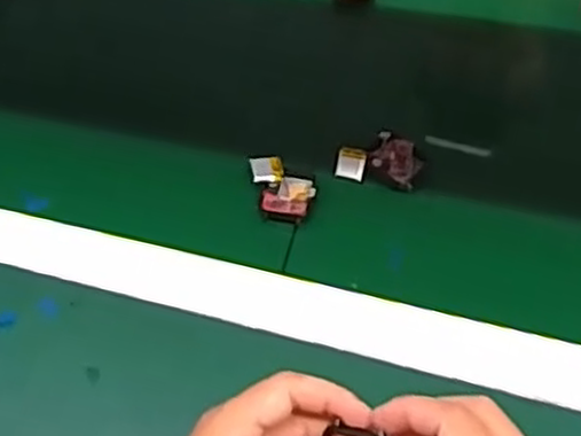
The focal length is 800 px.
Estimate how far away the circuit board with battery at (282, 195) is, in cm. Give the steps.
Endpoints: (276, 157), (276, 220)
True size ≈ 4.5 cm
Size in pixels = 220 − 157 = 63 px
Distance from the camera = focal length × true size ÷ size in pixels = 800 × 4.5 ÷ 63 = 57.1 cm
